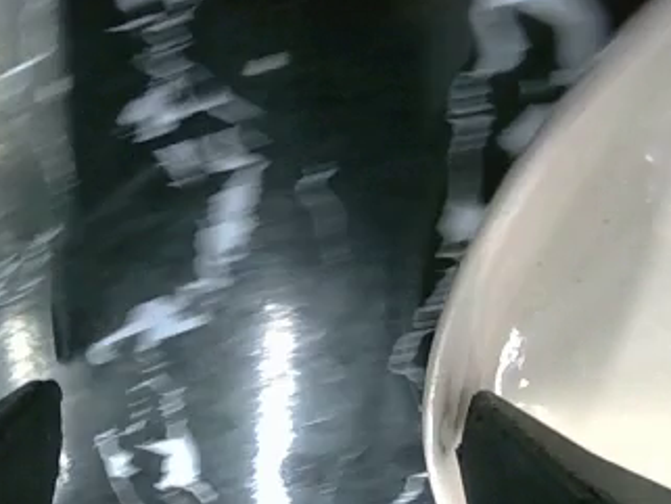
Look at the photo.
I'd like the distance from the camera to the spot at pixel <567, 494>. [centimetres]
roughly 9.4 centimetres
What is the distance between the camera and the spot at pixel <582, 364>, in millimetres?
roughly 151 millimetres
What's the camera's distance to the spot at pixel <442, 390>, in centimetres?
roughly 15.1 centimetres
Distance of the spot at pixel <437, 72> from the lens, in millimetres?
roughly 121 millimetres
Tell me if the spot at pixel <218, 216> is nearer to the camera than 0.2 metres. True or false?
true
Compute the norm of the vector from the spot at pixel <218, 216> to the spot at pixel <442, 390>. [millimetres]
roughly 53 millimetres
